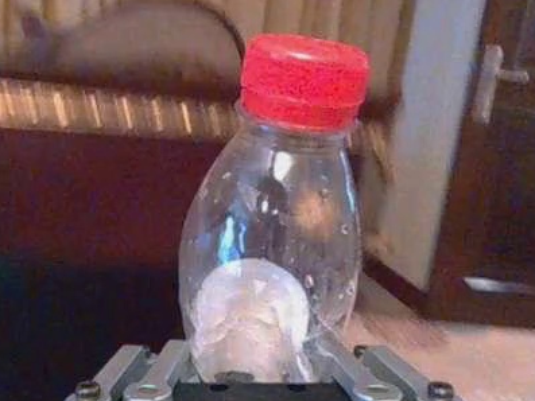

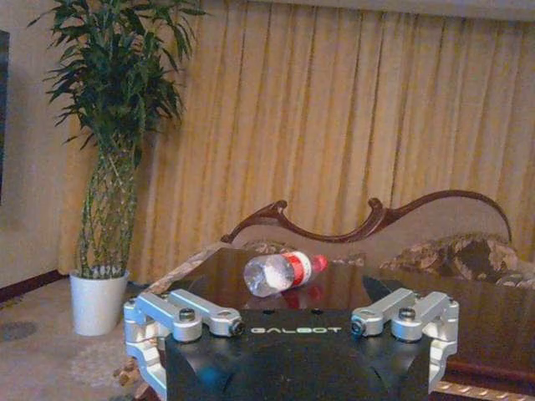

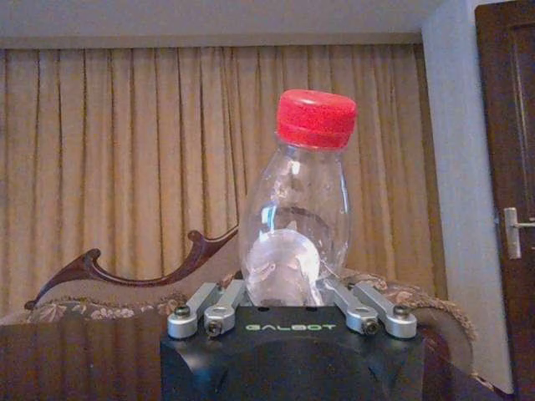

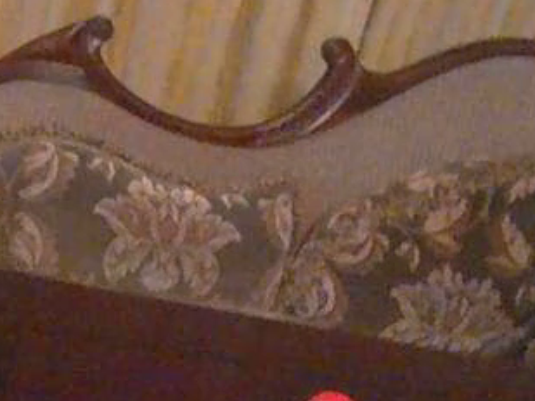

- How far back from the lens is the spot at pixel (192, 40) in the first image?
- 6 feet
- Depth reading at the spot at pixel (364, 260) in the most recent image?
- 5 feet
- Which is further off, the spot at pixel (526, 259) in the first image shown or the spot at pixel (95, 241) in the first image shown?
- The spot at pixel (526, 259) in the first image shown
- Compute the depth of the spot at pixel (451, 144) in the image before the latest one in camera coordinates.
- 6 feet
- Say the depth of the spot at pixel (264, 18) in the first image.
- 8 feet
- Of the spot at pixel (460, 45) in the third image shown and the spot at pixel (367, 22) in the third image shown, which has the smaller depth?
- The spot at pixel (460, 45) in the third image shown
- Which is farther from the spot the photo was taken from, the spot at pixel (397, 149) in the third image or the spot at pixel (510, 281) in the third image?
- The spot at pixel (397, 149) in the third image
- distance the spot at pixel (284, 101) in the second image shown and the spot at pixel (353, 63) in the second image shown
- 2 feet
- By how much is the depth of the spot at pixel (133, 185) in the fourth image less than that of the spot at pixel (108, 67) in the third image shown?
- 3 feet
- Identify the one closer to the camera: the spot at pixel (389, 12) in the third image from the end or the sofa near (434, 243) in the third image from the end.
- The sofa near (434, 243) in the third image from the end
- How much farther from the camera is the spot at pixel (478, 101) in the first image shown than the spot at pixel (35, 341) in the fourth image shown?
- 5 feet
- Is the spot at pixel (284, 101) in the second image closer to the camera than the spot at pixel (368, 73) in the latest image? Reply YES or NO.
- NO
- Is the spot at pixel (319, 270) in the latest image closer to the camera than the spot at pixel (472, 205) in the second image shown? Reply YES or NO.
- YES
